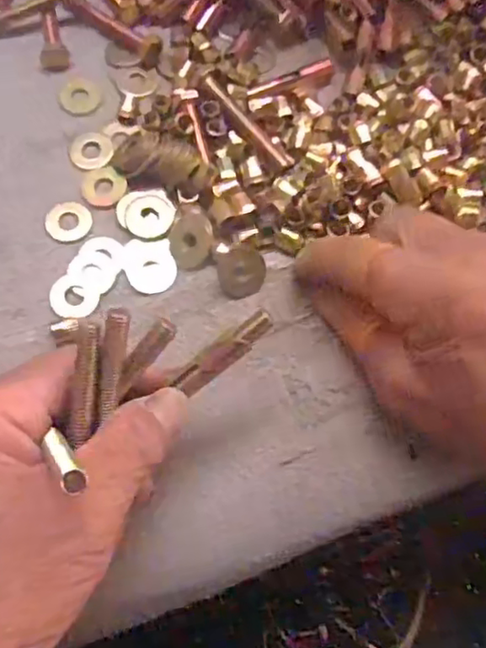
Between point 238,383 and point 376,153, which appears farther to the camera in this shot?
point 376,153

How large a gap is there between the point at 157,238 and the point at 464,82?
16.2 centimetres

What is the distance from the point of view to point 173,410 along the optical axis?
209 millimetres

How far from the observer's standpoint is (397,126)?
0.304 metres

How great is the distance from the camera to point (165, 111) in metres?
0.297

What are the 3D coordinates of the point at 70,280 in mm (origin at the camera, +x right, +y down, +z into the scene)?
(-74, -19, 269)

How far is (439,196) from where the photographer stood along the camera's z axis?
290 mm

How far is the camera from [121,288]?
270mm

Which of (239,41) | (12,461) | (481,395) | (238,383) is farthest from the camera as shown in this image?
(239,41)

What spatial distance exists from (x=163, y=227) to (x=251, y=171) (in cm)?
4.5

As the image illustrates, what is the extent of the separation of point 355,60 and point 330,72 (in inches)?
0.62

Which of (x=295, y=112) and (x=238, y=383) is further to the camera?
(x=295, y=112)

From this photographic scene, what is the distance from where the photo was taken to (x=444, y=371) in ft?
0.733

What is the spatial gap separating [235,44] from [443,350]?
0.189 metres

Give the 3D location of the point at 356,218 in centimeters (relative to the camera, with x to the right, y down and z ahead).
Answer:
(4.9, -4.6, 28.6)

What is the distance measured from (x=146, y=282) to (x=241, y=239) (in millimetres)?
44

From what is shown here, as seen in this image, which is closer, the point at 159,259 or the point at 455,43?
the point at 159,259

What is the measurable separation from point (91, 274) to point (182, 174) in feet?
0.194

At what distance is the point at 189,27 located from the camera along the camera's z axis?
31.7 cm

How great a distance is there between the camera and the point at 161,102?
300 mm

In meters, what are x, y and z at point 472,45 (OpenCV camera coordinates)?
(0.109, -0.134, 0.322)

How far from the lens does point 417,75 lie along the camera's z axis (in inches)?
12.36

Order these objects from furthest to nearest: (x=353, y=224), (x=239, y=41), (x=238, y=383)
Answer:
(x=239, y=41), (x=353, y=224), (x=238, y=383)
